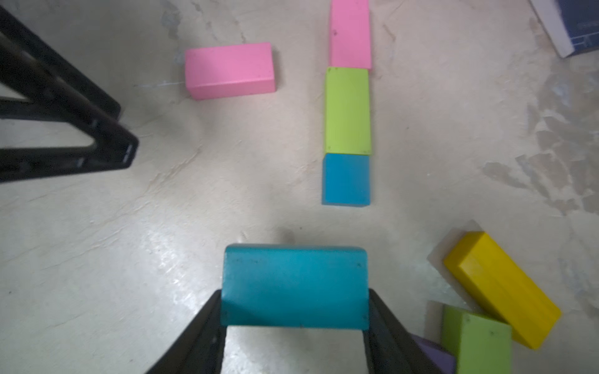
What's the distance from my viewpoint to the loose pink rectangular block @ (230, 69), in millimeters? About 147 mm.
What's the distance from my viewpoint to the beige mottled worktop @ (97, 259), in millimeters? About 133 mm.
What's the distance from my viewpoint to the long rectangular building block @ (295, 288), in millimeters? About 88 mm.
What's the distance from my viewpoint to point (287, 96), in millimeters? About 161 mm.
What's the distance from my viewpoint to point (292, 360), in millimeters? About 127 mm.
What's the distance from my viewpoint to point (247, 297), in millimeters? About 87 mm.
